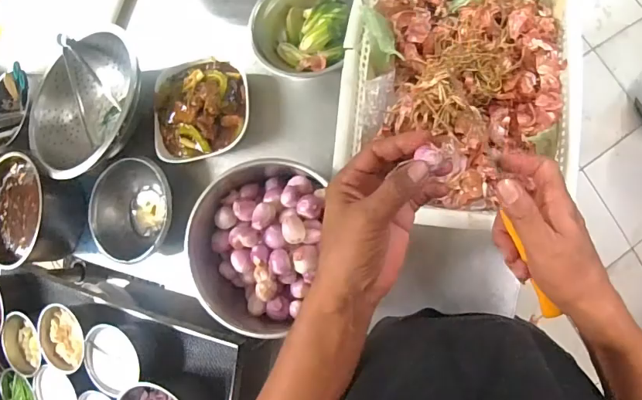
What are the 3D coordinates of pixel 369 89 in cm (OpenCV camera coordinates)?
(5.3, -12.7, 53.3)

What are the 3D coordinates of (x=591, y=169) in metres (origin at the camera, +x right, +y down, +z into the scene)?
(0.854, -0.111, 1.337)

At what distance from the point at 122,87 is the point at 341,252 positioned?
0.551 m

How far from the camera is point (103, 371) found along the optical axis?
70.1 centimetres

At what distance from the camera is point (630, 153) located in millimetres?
1313

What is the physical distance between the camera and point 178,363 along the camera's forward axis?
75.4cm

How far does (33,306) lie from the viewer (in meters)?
0.843

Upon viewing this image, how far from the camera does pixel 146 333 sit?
779mm

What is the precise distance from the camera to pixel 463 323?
16.37 inches

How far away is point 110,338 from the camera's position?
70.9 centimetres

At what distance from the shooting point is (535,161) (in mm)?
367

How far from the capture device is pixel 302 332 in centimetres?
38.5

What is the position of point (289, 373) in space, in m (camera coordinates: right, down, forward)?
(-0.029, 0.148, 0.390)
